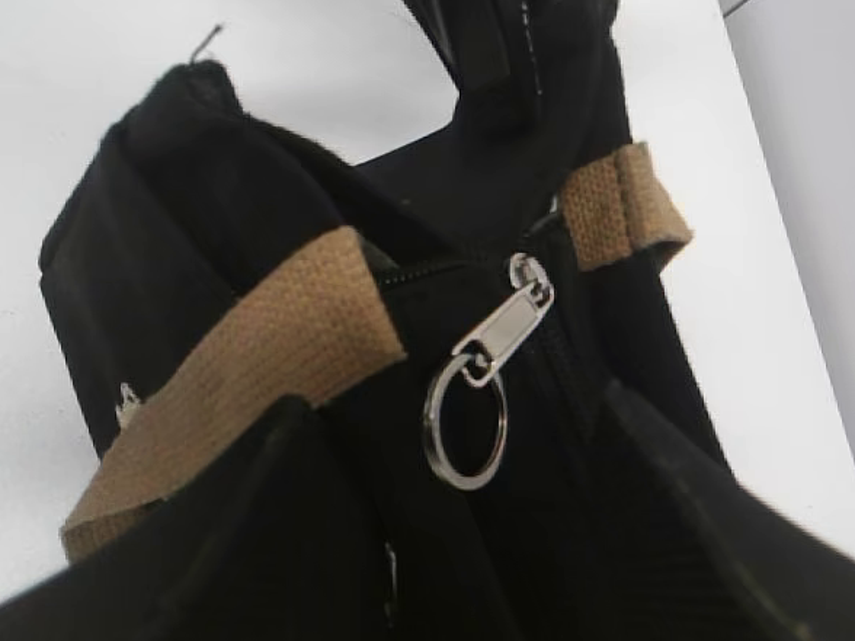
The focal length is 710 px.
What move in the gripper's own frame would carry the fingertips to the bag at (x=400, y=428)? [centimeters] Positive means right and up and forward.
(-1, 0, 1)
